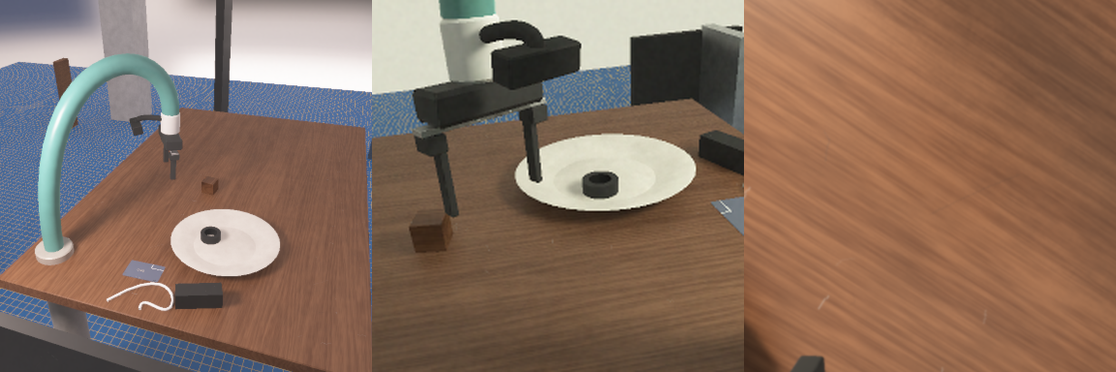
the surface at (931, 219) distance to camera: 236 millimetres
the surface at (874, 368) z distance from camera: 251 millimetres
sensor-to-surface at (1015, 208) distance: 232 millimetres
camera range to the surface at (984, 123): 226 millimetres
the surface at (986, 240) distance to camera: 235 millimetres
